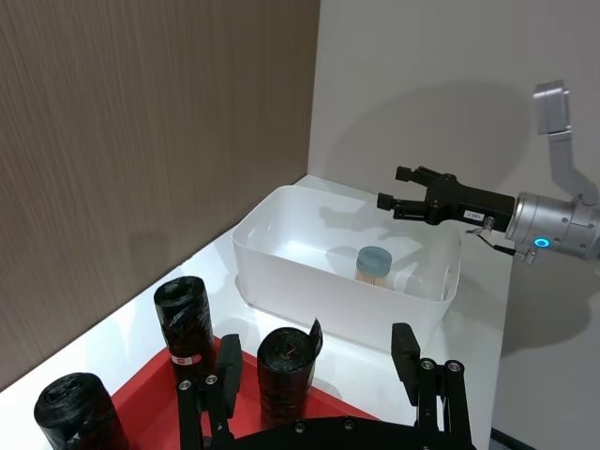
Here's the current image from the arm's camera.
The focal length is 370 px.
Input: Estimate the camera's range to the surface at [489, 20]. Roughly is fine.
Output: Roughly 24 inches.
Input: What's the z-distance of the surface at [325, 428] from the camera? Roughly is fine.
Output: Roughly 5 inches.
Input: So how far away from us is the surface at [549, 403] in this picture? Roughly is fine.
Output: Roughly 35 inches.
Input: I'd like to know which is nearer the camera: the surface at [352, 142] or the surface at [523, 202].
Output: The surface at [523, 202].
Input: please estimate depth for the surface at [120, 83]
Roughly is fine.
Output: Roughly 17 inches.
